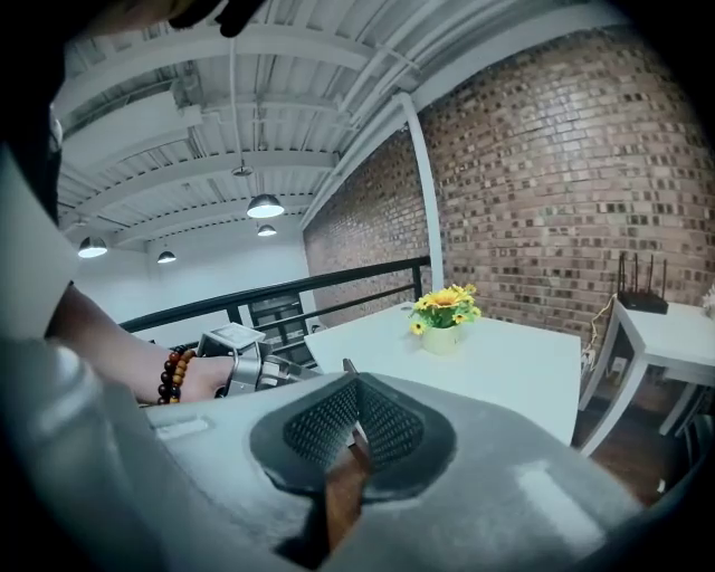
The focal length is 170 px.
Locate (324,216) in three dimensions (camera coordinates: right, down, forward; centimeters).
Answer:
(-79.4, -169.6, 364.7)

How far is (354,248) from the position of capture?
270.9 cm

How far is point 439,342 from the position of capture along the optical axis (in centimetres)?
41.4

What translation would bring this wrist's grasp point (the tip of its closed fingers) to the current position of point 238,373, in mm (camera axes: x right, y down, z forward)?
(-128, 40, 48)

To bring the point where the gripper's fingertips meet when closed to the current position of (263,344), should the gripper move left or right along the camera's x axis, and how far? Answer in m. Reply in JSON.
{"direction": "left", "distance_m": 0.128}

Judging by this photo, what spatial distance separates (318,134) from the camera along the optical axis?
190.4 cm

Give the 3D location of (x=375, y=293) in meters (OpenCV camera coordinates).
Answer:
(0.239, 0.039, 2.452)

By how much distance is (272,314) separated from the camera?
595.1cm

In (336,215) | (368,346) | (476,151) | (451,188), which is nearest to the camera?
(368,346)

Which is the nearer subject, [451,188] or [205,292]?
[451,188]

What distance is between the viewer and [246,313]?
542.3 cm

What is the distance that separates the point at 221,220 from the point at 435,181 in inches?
235.38

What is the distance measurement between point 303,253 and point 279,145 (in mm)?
4214

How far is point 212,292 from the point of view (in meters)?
4.601

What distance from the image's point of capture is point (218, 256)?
14.917ft

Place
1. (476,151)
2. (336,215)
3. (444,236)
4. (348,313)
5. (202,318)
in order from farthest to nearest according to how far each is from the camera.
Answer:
(202,318), (348,313), (336,215), (444,236), (476,151)

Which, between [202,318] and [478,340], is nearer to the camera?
[478,340]

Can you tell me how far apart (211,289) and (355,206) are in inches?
213.70

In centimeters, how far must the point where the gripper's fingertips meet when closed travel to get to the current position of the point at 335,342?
52.3

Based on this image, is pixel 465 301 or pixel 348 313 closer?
pixel 465 301

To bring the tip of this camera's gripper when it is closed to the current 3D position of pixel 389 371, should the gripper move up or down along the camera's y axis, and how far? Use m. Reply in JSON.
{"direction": "down", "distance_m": 0.151}

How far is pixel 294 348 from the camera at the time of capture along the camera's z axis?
3.325 ft

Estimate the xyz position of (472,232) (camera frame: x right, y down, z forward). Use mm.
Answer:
(821, -422, 1075)

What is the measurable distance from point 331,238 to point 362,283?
1.455 metres

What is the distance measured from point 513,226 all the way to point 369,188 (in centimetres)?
173.2

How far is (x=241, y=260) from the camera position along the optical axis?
4.946 metres

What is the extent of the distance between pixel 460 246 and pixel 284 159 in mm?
2727
